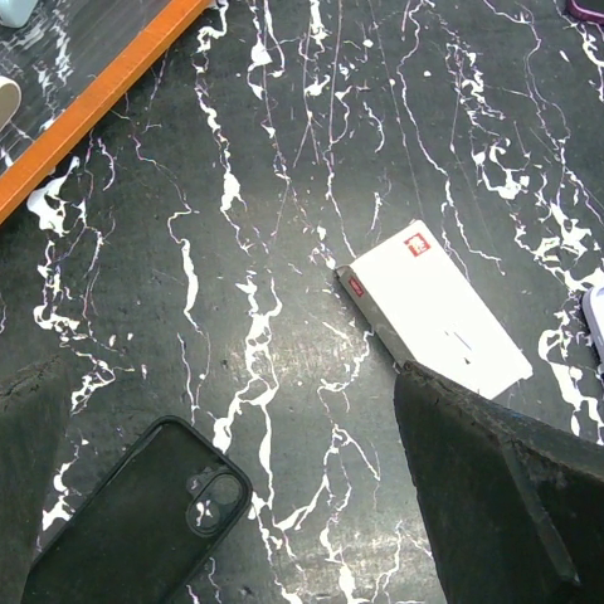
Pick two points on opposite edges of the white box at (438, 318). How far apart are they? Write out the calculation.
True span ≈ 6.0 cm
Edge pixels: (391, 354), (474, 292)
Apparent span = √((474 - 391)² + (354 - 292)²) = 104 px
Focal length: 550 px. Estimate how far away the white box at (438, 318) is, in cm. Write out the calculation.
Depth = focal length · true span / apparent span = 550 · 6.0 / 104 = 31.7 cm
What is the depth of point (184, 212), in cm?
37.0
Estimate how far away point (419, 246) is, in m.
0.327
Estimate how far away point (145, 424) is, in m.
0.338
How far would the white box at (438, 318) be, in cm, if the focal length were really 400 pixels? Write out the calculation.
Depth = focal length · true span / apparent span = 400 · 6.0 / 104 = 23.1 cm
